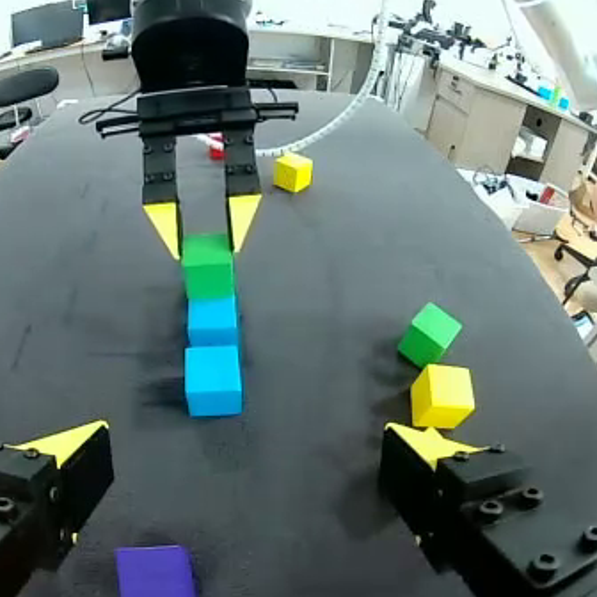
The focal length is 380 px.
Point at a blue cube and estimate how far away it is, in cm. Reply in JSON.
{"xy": [214, 381], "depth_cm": 20.0}
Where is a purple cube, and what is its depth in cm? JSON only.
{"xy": [153, 576], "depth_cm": 12.5}
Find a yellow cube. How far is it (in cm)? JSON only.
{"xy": [437, 395], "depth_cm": 19.3}
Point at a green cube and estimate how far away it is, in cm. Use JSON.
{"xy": [434, 327], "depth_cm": 22.9}
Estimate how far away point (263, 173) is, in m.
0.425
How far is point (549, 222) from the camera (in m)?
1.660
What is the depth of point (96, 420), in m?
0.210
